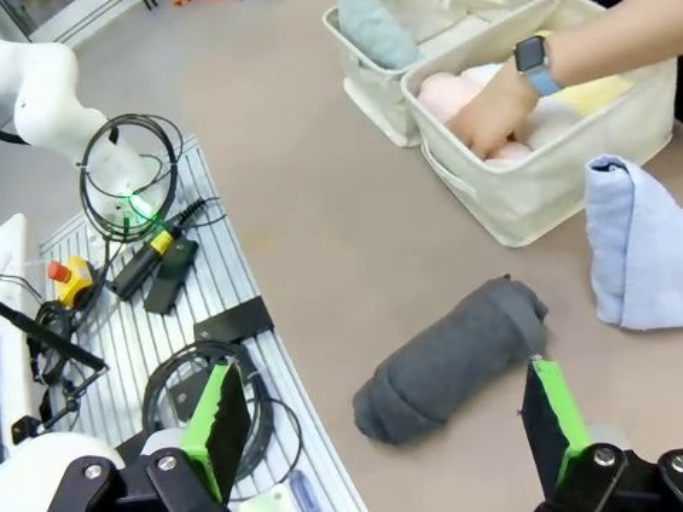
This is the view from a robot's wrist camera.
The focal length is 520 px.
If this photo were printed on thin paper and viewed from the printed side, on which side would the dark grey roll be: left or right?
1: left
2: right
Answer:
2
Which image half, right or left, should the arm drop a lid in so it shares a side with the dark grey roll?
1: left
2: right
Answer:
2
